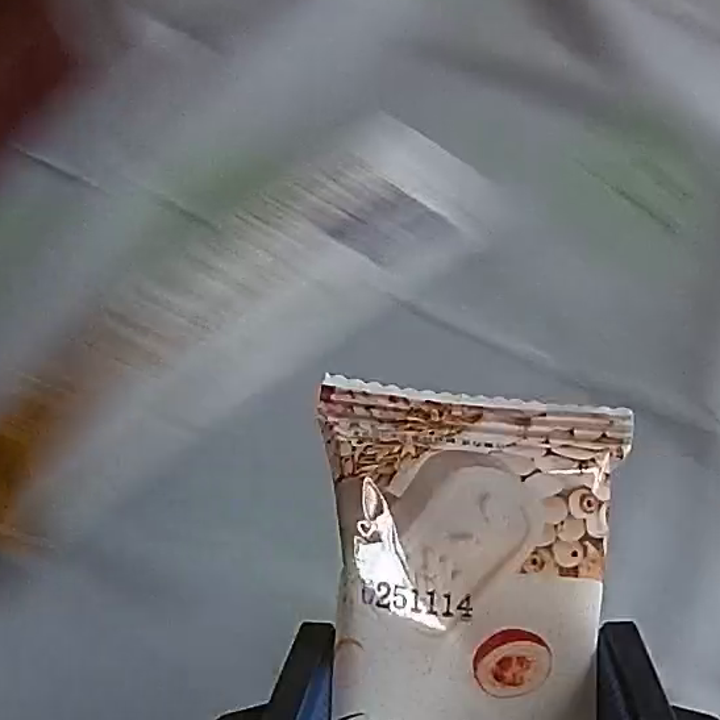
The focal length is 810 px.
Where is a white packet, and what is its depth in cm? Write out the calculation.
Pixel: (471, 510)
Endpoints: (336, 659), (592, 675)
Size in the image = √((592 − 336)² + (675 − 659)²) = 256 px
Real size ≈ 3.7 cm
Depth = focal length × real size ÷ size in the image = 810 × 3.7 ÷ 256 = 11.7 cm
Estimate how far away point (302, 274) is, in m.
0.21
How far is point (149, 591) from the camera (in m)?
0.18
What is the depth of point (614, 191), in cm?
23.8
